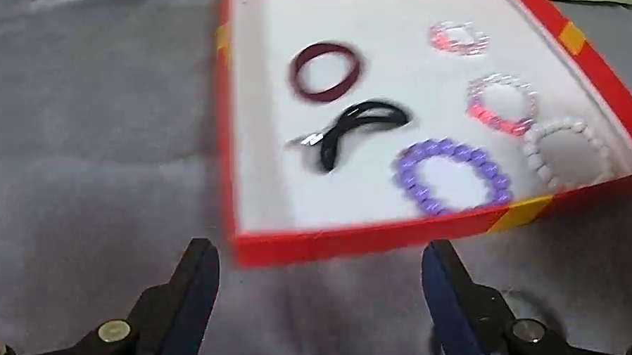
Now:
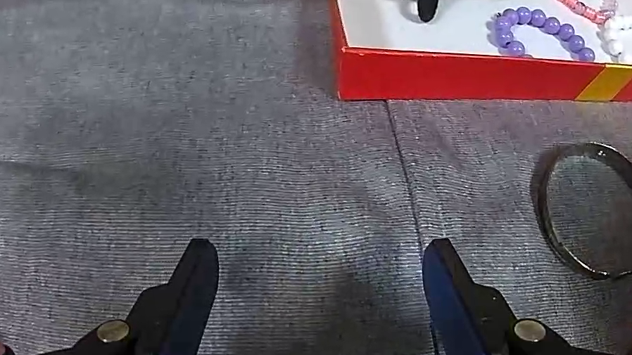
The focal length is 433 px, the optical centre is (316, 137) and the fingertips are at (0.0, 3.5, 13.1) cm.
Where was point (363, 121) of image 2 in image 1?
[262, 292]
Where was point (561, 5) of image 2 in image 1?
[477, 122]
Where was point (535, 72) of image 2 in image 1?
[436, 227]
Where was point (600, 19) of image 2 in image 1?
[519, 130]
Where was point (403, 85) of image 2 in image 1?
[299, 258]
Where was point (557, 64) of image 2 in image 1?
[458, 218]
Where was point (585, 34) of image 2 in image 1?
[501, 155]
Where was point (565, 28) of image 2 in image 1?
[477, 154]
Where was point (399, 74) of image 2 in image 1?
[294, 252]
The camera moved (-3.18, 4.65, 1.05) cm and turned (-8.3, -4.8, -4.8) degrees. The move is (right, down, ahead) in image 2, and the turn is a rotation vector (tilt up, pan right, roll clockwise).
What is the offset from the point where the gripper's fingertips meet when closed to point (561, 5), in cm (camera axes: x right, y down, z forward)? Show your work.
Match in image 1: (477, 122)
Lens distortion: too large to triangulate
Depth by eye ≈ 22.9 cm
Right of the camera ≈ 15.3 cm
Down from the camera ≈ -8.2 cm
From the fingertips = (right, down, depth) - fingertips = (15.3, -8.2, 22.9) - (0.0, 3.5, 13.1) = (15.3, -11.7, 9.8) cm
Between the fingers? no
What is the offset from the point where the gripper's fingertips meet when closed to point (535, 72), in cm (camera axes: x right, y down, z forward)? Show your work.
Match in image 1: (436, 227)
Lens distortion: too large to triangulate
Depth by eye ≈ 17.1 cm
Right of the camera ≈ 9.6 cm
Down from the camera ≈ -2.8 cm
From the fingertips = (right, down, depth) - fingertips = (9.6, -2.8, 17.1) - (0.0, 3.5, 13.1) = (9.6, -6.3, 4.0) cm
Between the fingers? no
